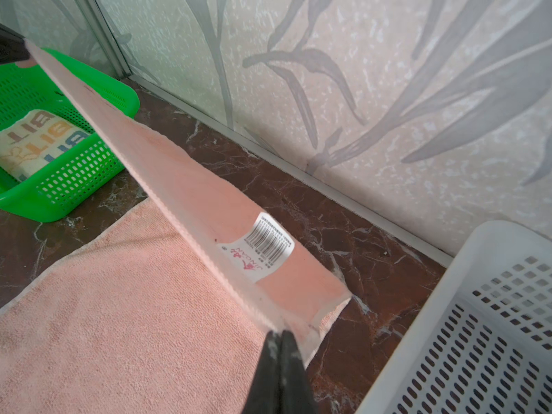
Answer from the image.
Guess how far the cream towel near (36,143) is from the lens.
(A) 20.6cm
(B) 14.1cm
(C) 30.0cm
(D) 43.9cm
D
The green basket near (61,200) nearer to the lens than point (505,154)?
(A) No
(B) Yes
A
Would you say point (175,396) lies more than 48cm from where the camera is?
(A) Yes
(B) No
B
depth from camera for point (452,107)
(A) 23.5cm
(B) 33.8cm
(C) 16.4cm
A
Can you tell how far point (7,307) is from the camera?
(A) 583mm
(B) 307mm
B
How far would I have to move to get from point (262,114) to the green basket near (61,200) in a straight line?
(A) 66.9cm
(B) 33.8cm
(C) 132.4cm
B
